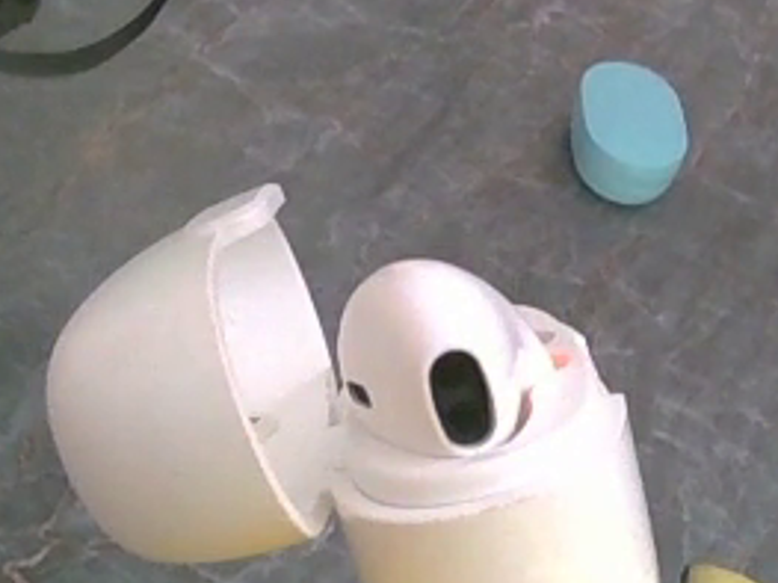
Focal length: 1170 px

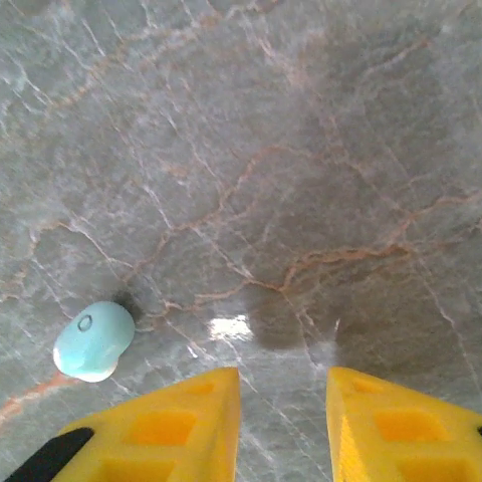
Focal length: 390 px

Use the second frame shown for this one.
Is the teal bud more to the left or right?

Left.

